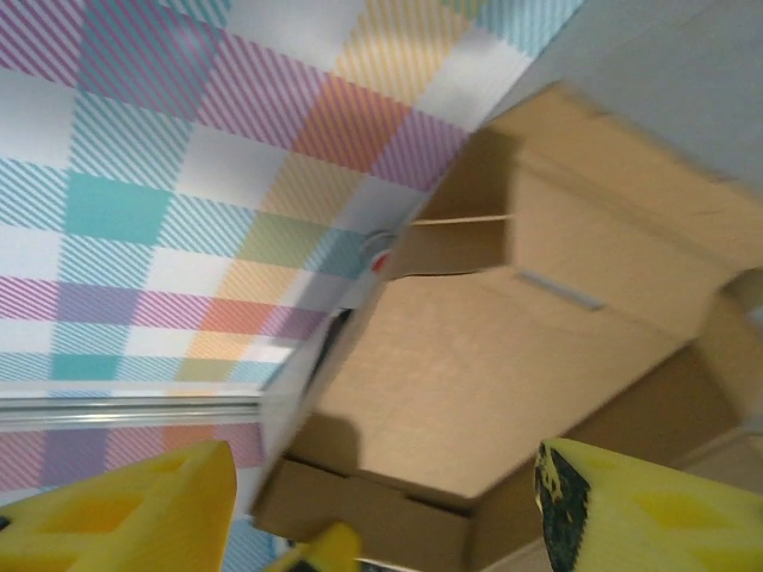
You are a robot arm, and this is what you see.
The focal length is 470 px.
In the pointing direction, the distance still to close between the jaws and the box seen at (560, 298) is 4.0 inches.
To center on the box seen at (560, 298), the arm must translate right.
